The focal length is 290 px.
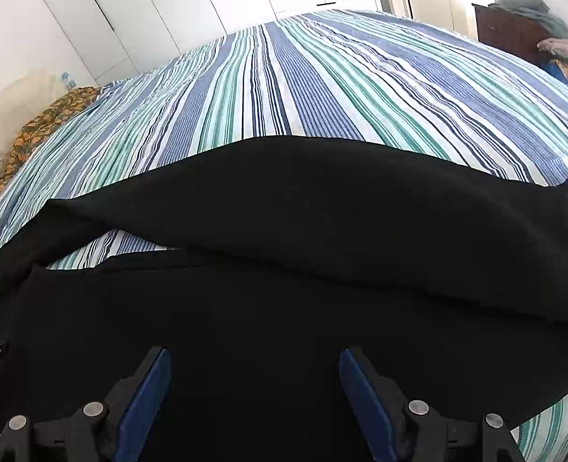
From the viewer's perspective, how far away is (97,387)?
132mm

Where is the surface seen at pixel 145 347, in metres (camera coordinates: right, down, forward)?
(-0.083, 0.068, 0.146)

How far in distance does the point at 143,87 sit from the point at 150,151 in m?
0.789

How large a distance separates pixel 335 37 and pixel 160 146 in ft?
1.672

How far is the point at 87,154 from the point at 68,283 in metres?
0.468

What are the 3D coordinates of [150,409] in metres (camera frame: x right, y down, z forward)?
(-0.043, 0.057, 0.072)

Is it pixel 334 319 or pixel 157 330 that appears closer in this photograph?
pixel 334 319

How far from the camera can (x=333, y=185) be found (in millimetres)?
185

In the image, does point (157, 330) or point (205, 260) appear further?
point (205, 260)

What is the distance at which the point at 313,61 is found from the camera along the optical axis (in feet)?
1.485

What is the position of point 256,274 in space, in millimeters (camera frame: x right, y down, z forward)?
(-16, 25, 166)

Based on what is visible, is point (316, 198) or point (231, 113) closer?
point (316, 198)

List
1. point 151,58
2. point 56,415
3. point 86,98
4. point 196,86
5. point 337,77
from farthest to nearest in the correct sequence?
point 151,58
point 86,98
point 196,86
point 337,77
point 56,415

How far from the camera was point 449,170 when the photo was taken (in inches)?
6.57

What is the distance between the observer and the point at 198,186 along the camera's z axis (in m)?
0.241

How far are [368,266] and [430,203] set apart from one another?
5.5cm

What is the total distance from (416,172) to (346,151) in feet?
0.186

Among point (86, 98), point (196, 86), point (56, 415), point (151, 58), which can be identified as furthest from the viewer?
point (151, 58)

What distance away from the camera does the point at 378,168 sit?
0.183 metres

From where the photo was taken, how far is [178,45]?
1748 mm

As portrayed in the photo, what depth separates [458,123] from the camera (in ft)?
0.776

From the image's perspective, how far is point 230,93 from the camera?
1.462 ft

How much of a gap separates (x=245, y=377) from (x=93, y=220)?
0.937ft
